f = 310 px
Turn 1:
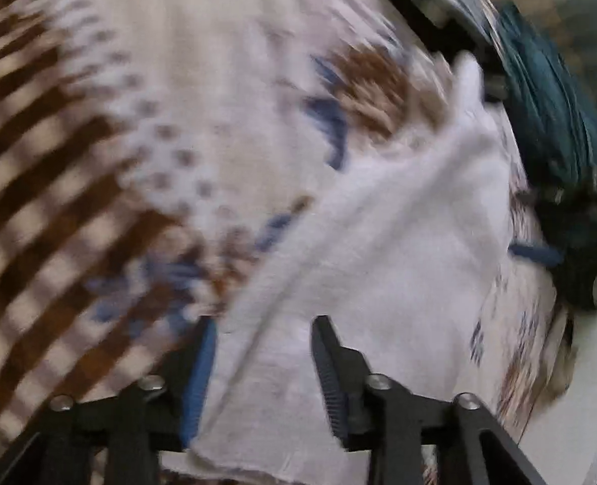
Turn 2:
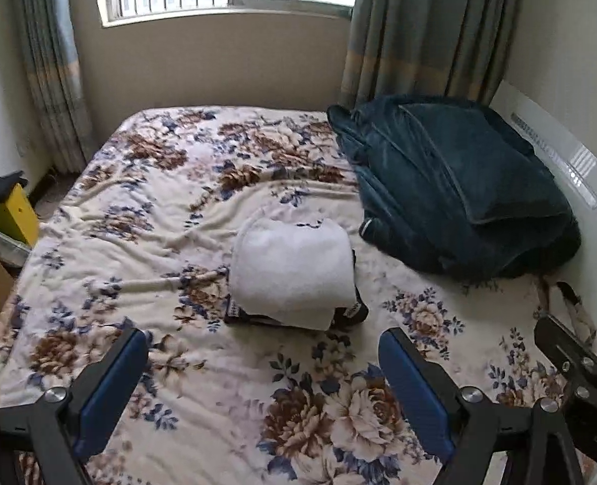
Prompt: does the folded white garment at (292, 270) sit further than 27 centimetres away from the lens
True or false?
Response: true

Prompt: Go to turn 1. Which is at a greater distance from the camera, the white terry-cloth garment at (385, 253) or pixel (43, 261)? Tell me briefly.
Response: The white terry-cloth garment at (385, 253) is farther.

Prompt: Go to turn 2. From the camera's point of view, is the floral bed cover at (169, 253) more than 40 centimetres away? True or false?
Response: true

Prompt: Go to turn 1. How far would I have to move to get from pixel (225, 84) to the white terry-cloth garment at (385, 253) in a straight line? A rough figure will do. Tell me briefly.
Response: Around 15 centimetres, point to point.

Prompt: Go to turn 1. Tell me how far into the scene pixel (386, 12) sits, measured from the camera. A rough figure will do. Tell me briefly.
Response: Maybe 31 centimetres.

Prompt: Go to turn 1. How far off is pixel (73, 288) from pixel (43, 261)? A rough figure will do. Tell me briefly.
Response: It comes to 2 centimetres.

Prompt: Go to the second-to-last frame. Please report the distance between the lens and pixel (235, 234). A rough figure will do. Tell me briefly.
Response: About 16 centimetres from the camera.

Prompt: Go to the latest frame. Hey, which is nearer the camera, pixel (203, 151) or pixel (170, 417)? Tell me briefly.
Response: Pixel (170, 417), I think.

